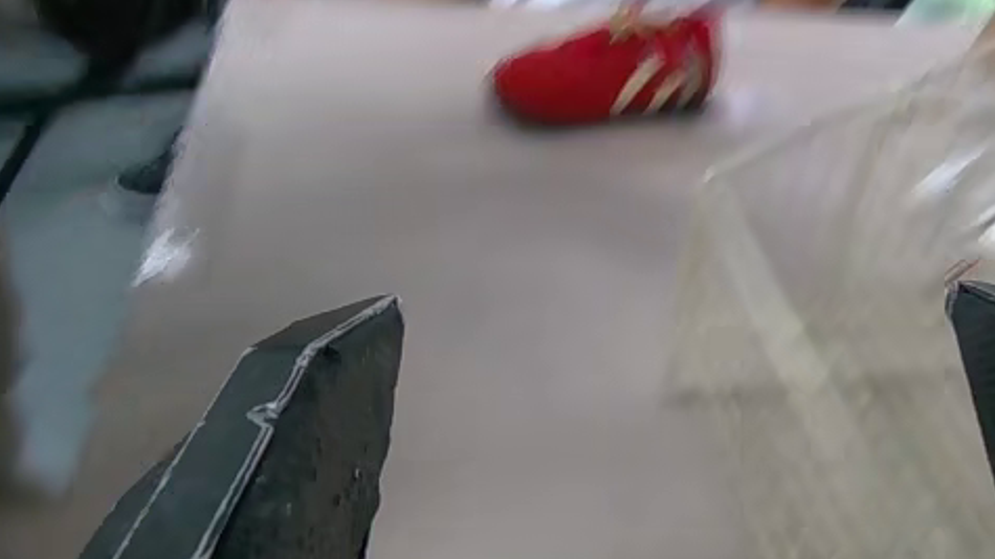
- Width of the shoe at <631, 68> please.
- Approx. 0.057 m.
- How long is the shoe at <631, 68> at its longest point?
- Approx. 0.143 m.
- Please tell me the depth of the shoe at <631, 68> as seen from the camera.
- Approx. 0.507 m.
